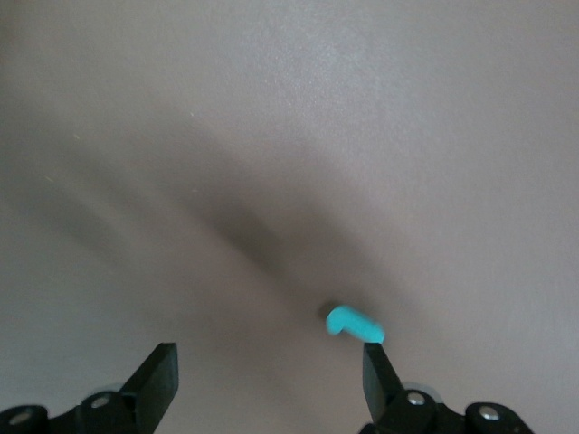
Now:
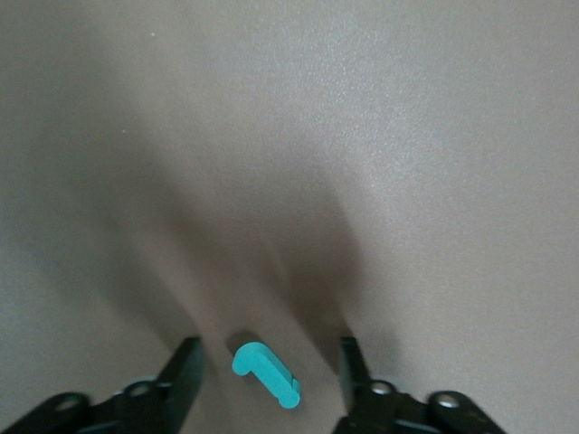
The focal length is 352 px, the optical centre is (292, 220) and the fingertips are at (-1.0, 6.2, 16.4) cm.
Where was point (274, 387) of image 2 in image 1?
[363, 333]
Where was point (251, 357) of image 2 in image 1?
[340, 318]
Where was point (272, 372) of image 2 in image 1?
[360, 324]
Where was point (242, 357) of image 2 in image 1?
[335, 320]
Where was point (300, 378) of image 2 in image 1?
[380, 319]
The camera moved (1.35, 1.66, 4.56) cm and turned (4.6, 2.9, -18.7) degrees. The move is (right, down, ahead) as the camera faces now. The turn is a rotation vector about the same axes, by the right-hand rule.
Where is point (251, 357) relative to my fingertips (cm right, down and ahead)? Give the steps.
Same point in image 1: (340, 318)
Lens distortion: small
Without the rotation = (340, 318) rotated by (-4.6, -2.9, 18.7) degrees = (284, 356)
Shift in x = 284 - 251 = 33 px
Pixels from centre = 284 - 292 = -8 px
Depth = (focal length * move right - pixels from centre * move ahead) / shift = (352 * 1.35 - (-8) * 4.56) / 33 = (475.2 - (-36.48)) / 33 = 511.68 / 33 = 15.5 cm
Right of the camera = (x - centre x) * depth / focal length = (251 - 292) * 15.5 / 352 = -1.8 cm
Down from the camera = (y - centre y) * depth / focal length = (357 - 220) * 15.5 / 352 = 6.0 cm
From the fingertips = (right, down, depth) - fingertips = (-1.8, 6.0, 15.5) - (-1.0, 6.2, 16.4) = (-0.8, -0.2, -0.9) cm
Would the fingertips close on that exact spot? yes
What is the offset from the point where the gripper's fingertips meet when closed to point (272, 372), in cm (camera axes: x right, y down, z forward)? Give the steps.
Same point in image 1: (360, 324)
Lens distortion: small
Without the rotation = (360, 324) rotated by (-4.6, -2.9, 18.7) degrees = (301, 368)
Shift in x = 301 - 272 = 29 px
Pixels from centre = 301 - 292 = 9 px
Depth = (focal length * move right - pixels from centre * move ahead) / shift = (352 * 1.35 - 9 * 4.56) / 29 = (475.2 - 41.04) / 29 = 434.16 / 29 = 15.0 cm
Right of the camera = (x - centre x) * depth / focal length = (272 - 292) * 15.0 / 352 = -0.9 cm
Down from the camera = (y - centre y) * depth / focal length = (372 - 220) * 15.0 / 352 = 6.5 cm
From the fingertips = (right, down, depth) - fingertips = (-0.9, 6.5, 15.0) - (-1.0, 6.2, 16.4) = (0.1, 0.3, -1.4) cm
Would the fingertips close on that exact spot? yes
